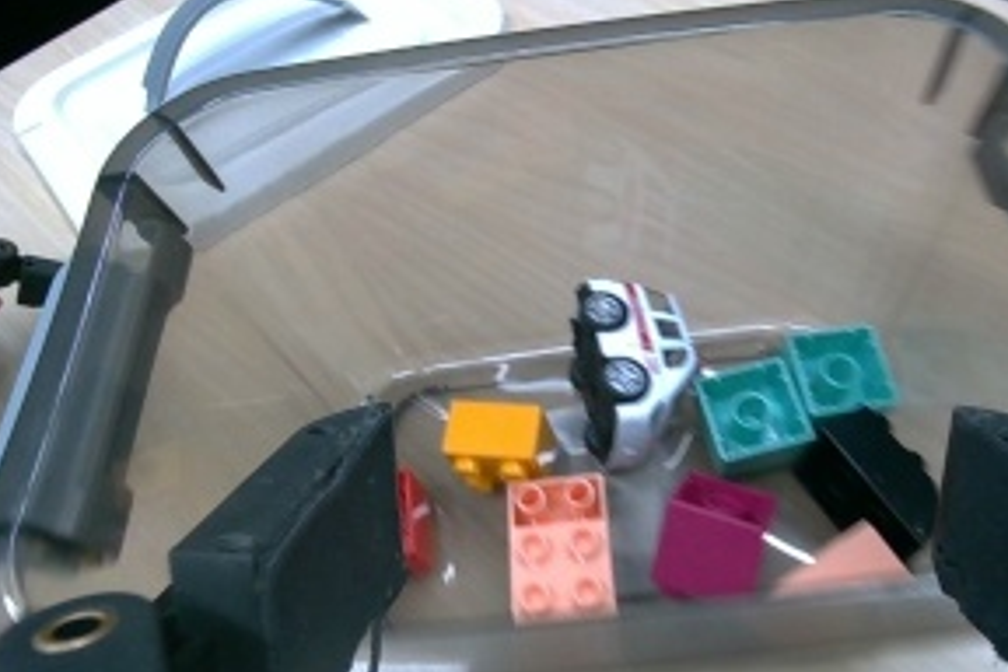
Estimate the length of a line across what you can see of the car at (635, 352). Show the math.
Actual size ~ 6.4 cm
Edge pixels: (635, 285), (635, 467)
Size in the image = 467 - 285 = 182 px
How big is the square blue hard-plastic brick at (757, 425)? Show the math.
Actual size ~ 3.6 cm
Edge pixels: (740, 365), (769, 466)
Size in the image = sqrt((769 - 740)**2 + (466 - 365)**2) = 105 px
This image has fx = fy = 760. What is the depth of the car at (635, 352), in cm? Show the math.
Distance from the camera = focal length * actual size / size in the image = 760 * 6.4 / 182 = 26.7 cm
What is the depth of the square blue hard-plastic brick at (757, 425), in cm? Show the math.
Distance from the camera = focal length * actual size / size in the image = 760 * 3.6 / 105 = 26.1 cm
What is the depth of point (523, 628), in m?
0.127
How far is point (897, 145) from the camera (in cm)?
22.3
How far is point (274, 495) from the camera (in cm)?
7.4
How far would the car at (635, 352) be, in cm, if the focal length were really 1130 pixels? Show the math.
Distance from the camera = focal length * actual size / size in the image = 1130 * 6.4 / 182 = 39.7 cm
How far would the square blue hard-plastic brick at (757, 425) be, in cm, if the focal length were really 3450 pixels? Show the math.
Distance from the camera = focal length * actual size / size in the image = 3450 * 3.6 / 105 = 118.3 cm
